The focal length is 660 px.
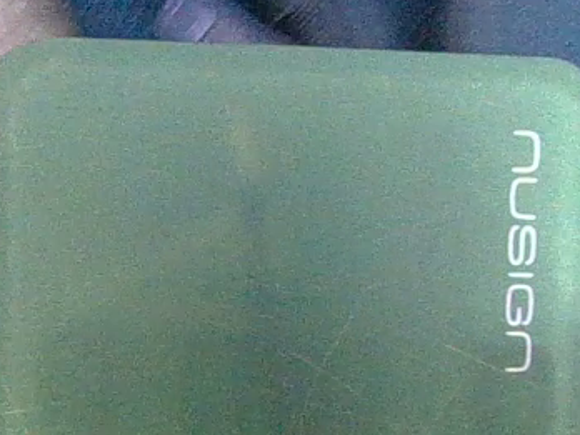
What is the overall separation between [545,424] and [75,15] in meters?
0.14

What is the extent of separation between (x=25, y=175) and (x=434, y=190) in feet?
0.14

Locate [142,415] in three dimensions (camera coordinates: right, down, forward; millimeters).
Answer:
(-15, 20, 65)

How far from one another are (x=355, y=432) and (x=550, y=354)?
2.2 centimetres

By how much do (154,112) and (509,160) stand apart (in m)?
0.04

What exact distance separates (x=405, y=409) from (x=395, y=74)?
0.04 meters

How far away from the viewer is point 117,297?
0.214 ft

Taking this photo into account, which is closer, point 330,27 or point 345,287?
point 345,287

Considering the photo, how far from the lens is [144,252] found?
6.6 centimetres

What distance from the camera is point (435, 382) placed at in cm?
6.7

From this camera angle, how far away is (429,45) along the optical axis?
162 mm

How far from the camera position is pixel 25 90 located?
0.07 metres

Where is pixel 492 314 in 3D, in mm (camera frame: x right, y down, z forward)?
(21, 10, 69)

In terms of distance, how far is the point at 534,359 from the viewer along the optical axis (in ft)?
0.23

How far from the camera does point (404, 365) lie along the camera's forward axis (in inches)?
2.64

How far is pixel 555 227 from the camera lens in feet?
0.23

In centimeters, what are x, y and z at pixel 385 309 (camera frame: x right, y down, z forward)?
(1.0, 0.9, 6.7)

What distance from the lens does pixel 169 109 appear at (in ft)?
0.22

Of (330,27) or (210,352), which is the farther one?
(330,27)

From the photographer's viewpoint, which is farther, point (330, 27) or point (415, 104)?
point (330, 27)

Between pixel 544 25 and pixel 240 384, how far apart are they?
133mm
